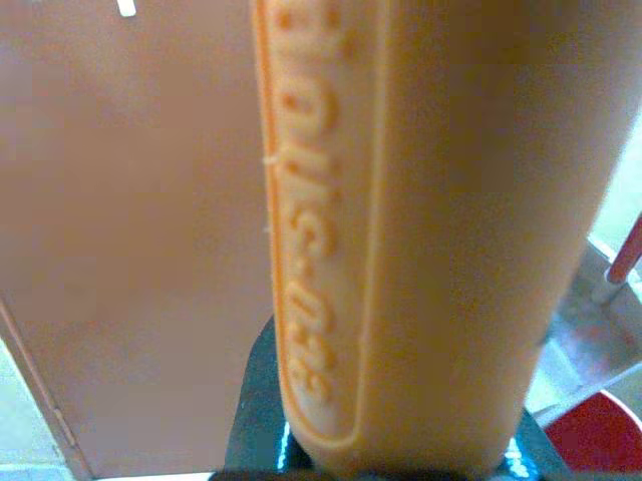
[request] distance from camera to the spot at pixel (381,174)? A rough figure will do.
[reply] 2 inches.
[request] Can you tell how far the spot at pixel (363,167) is from the camera? A rough figure will do.
[reply] 2 inches.
[request] How far off is the spot at pixel (255,363) from whoever took this picture? A rough figure will do.
[reply] 3 inches.
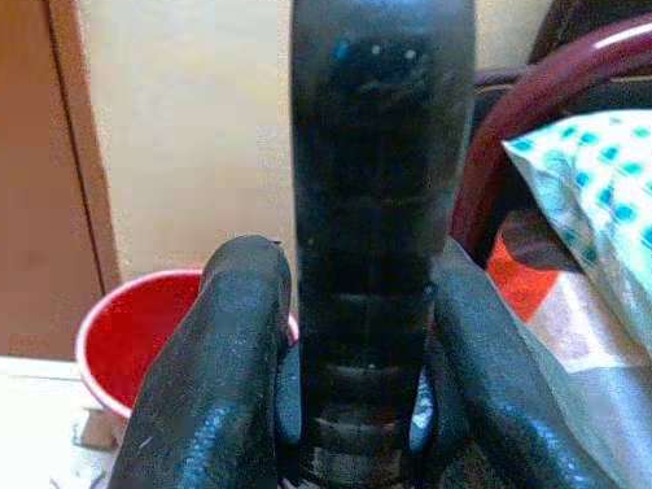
[request] distance from camera to the spot at pixel (95,331)? A rough figure will do.
[reply] 28 inches.
[request] Can you tell how far the spot at pixel (193,14) is from the camera? A rough figure will do.
[reply] 22 inches.
[request] How far off is the spot at pixel (353,414) from whoever took this picture? A rough figure will do.
[reply] 3 inches.
